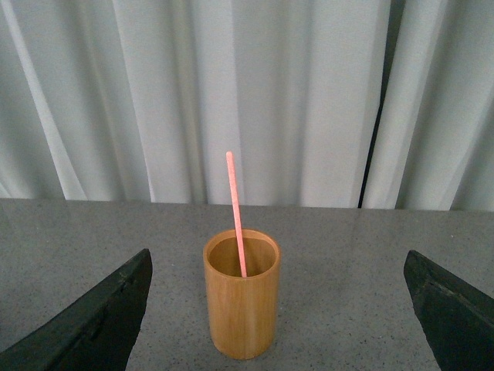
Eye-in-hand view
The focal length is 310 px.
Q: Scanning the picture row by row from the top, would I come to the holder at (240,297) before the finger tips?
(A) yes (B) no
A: B
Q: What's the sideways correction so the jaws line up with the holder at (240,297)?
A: 0.6 inches to the left
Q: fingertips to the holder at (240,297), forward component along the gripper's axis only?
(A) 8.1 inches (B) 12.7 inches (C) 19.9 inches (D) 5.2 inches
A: D
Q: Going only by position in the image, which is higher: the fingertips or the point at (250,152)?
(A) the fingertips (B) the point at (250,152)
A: B
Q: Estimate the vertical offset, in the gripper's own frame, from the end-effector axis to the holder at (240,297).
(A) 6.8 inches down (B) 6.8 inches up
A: A
